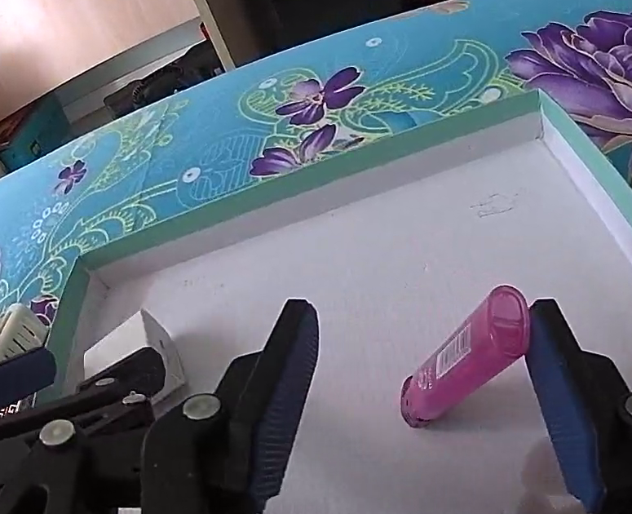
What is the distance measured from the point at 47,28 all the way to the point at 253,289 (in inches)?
60.59

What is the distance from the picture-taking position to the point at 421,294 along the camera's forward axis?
0.706ft

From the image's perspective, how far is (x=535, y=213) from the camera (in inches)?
8.53

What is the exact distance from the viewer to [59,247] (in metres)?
0.363

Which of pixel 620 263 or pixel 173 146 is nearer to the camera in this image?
pixel 620 263

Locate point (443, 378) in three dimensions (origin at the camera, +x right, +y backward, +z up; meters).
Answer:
(0.035, -0.137, -0.035)

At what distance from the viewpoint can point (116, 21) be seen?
4.389 ft

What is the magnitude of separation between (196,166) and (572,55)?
273 mm

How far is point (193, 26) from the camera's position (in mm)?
1491

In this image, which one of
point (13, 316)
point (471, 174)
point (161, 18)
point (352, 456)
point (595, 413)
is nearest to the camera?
point (595, 413)

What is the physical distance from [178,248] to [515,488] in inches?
8.57

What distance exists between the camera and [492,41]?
0.318m

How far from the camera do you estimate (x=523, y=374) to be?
0.173 m

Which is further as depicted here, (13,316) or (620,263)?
(13,316)

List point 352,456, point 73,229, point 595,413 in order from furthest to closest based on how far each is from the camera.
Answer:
1. point 73,229
2. point 352,456
3. point 595,413

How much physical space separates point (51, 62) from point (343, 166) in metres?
1.578

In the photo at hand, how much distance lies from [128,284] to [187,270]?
0.047 meters

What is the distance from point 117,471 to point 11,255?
393 mm

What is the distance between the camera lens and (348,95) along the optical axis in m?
0.338

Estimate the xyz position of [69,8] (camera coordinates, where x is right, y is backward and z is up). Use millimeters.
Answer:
(-807, -1283, 714)

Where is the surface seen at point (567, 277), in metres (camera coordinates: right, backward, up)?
(0.103, -0.189, -0.011)

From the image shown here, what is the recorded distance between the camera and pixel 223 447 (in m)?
0.079
